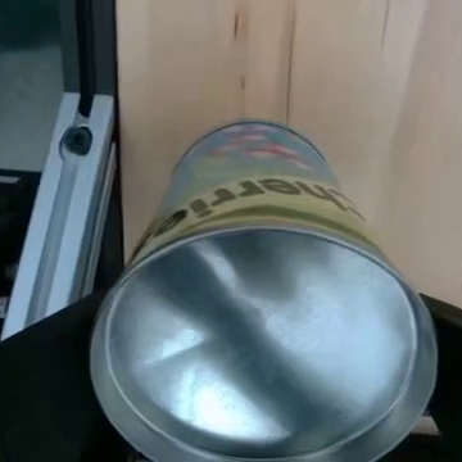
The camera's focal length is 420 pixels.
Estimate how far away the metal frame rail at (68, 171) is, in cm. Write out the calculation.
Real span ~ 2.3 cm
Edge pixels: (43, 167), (113, 179)
Apparent span = sqrt((113 - 43)**2 + (179 - 167)**2) = 71 px
Depth = focal length * real span / apparent span = 420 * 2.3 / 71 = 13.6 cm
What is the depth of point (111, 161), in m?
0.150
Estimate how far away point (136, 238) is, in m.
0.174
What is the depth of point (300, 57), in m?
0.142
